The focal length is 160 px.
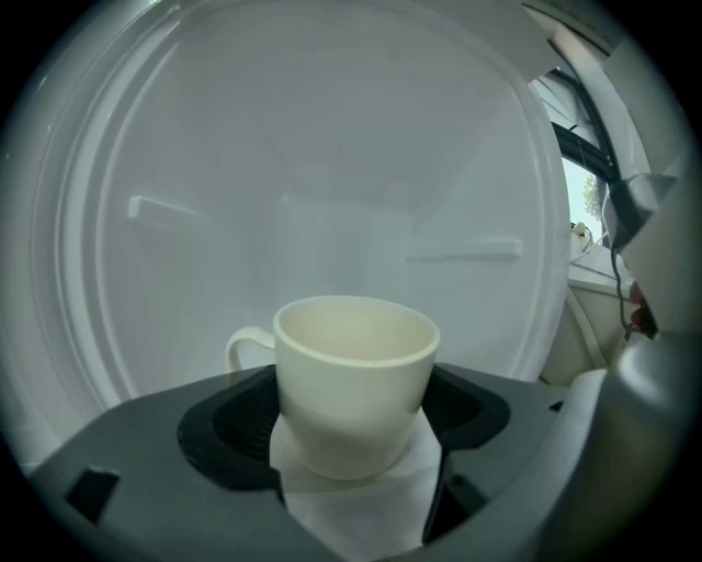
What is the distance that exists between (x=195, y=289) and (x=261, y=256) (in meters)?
0.20

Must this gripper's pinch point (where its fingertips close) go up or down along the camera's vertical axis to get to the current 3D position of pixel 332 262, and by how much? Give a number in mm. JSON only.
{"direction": "up", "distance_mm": 108}

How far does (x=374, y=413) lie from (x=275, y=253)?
1.495 ft

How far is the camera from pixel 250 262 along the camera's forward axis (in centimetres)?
41.8

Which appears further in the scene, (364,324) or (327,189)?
(327,189)

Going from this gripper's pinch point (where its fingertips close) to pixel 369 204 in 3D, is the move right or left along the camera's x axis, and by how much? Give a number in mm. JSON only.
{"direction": "right", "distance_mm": 45}

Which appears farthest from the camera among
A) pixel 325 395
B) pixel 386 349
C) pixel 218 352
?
pixel 218 352

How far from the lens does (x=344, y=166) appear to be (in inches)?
14.98

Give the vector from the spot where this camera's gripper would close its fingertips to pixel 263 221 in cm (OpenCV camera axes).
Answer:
(-24.4, -21.9, 29.8)

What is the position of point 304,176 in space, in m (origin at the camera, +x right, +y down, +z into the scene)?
(-0.121, -0.281, 0.388)

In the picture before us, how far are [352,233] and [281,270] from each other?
230 mm

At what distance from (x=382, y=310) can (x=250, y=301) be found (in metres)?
0.44

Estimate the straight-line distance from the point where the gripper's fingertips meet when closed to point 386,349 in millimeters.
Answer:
19

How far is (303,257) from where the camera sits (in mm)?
461

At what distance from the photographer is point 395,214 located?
1.464 feet

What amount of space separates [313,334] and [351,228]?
15.44 inches

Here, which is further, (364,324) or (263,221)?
(263,221)

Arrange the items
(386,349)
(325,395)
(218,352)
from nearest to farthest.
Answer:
(325,395) → (386,349) → (218,352)

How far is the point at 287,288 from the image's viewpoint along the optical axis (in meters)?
0.46

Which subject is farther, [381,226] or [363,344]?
[381,226]

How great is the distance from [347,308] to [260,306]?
1.361 feet

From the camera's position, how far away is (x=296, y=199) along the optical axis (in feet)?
1.36

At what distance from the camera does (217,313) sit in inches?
14.84

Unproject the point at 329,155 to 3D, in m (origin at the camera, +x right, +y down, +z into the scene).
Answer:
(-0.053, -0.329, 0.367)

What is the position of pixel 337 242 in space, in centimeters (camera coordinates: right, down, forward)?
(-3.6, -11.3, 46.3)

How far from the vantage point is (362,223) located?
45.2 centimetres

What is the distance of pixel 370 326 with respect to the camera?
4.60 inches
